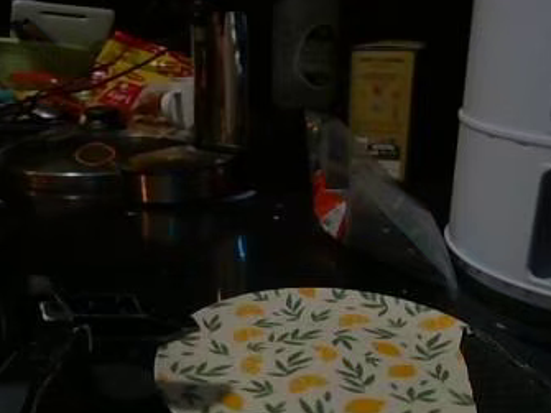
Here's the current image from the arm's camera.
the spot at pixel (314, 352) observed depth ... 37.5 cm
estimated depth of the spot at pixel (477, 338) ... 10.8 cm
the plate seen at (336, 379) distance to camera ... 34.8 cm
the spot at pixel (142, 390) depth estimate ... 32.5 cm
